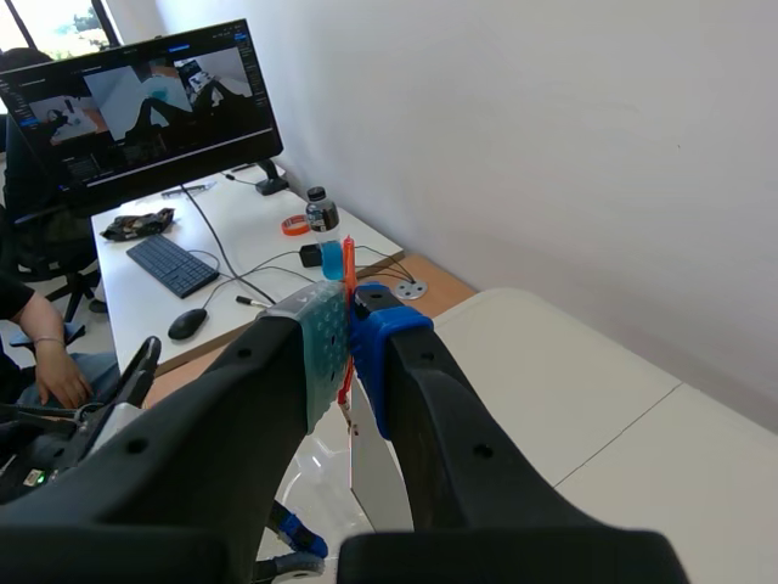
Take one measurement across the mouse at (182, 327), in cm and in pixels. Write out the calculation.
Physical size ≈ 9.6 cm
Opposite edges: (172, 338), (202, 308)
Size in the image = √((202 - 172)² + (338 - 308)²) = 42 px
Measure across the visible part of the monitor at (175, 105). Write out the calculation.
Physical size ≈ 60.8 cm
Opposite edges: (30, 148), (261, 80)
Size in the image = √((261 - 30)² + (148 - 80)²) = 241 px
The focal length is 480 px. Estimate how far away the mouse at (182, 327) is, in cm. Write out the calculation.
Depth = focal length × physical size / size in the image = 480 × 9.6 / 42 = 109.7 cm
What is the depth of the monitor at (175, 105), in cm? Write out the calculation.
Depth = focal length × physical size / size in the image = 480 × 60.8 / 241 = 121.1 cm
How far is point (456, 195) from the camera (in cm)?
97.1
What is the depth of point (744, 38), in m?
0.463
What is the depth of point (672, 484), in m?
0.428
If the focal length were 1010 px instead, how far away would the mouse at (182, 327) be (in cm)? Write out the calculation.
Depth = focal length × physical size / size in the image = 1010 × 9.6 / 42 = 230.9 cm
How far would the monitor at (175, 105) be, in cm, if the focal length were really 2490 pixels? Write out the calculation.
Depth = focal length × physical size / size in the image = 2490 × 60.8 / 241 = 628.2 cm
